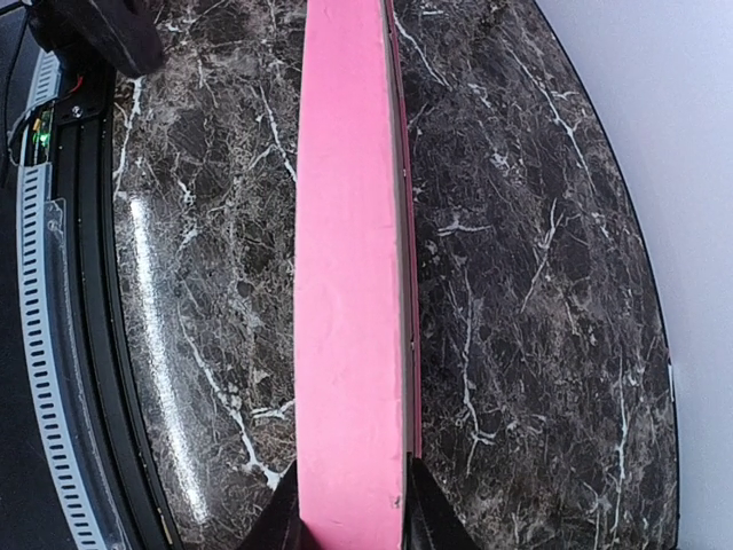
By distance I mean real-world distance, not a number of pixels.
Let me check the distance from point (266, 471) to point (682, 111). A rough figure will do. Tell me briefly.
Looks like 71 cm.
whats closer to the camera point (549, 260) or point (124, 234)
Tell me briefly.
Closer: point (124, 234)
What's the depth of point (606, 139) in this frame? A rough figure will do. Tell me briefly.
54 cm or so.
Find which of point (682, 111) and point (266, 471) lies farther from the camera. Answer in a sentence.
Point (682, 111) is more distant.
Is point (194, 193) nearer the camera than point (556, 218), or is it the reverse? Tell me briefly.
Point (194, 193), I think.
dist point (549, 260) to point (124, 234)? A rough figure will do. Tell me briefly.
~49 cm
